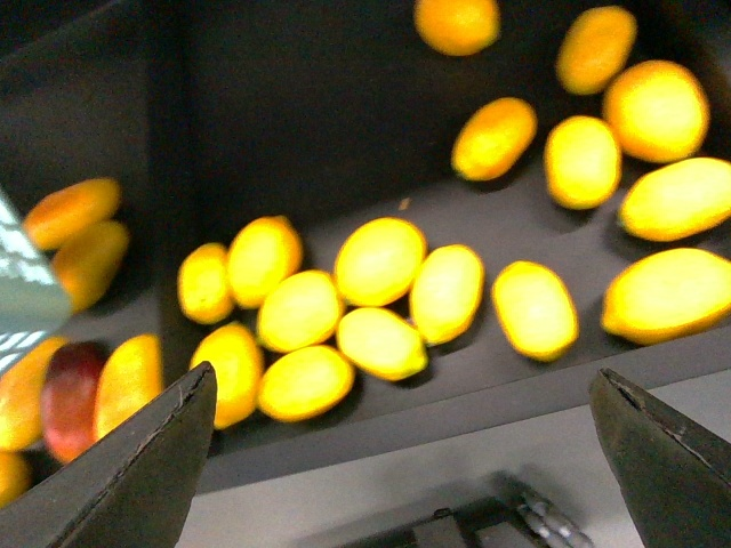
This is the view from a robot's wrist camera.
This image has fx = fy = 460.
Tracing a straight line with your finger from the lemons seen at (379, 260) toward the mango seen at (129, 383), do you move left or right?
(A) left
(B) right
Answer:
A
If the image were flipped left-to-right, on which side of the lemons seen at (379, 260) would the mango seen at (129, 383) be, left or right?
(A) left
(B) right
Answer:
B
